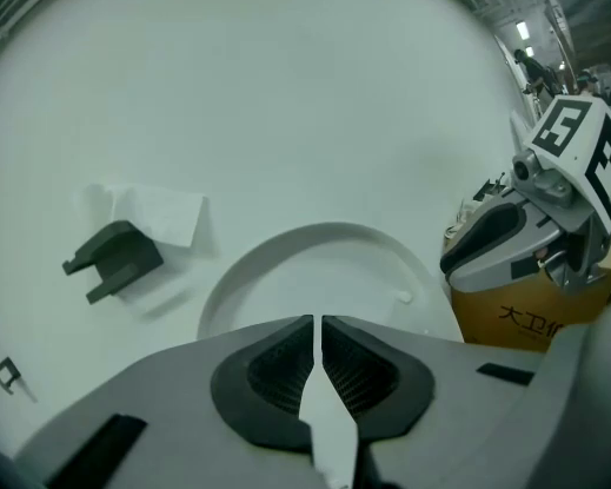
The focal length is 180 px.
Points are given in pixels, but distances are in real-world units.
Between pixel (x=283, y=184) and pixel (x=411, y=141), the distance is 426 millimeters.
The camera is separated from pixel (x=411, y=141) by 441 millimeters.
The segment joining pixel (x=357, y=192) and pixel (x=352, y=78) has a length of 328 millimeters.
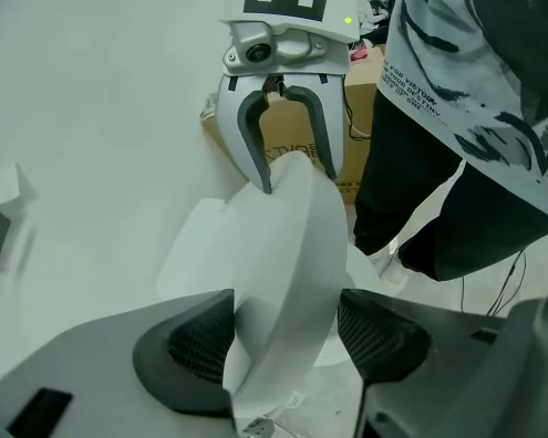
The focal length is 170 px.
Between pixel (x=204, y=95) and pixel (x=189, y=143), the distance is 267 millimeters.
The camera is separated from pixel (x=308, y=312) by 78 millimeters.
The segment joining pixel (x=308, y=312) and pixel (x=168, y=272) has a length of 640 millimeters.
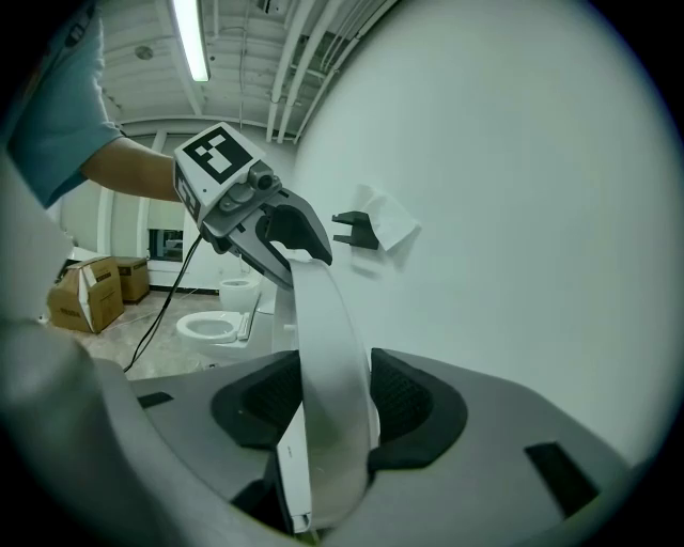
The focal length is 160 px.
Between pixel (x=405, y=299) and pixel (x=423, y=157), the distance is 355 millimeters.
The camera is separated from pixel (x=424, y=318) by 319 millimeters.
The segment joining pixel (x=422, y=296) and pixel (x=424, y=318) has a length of 49 millimeters.
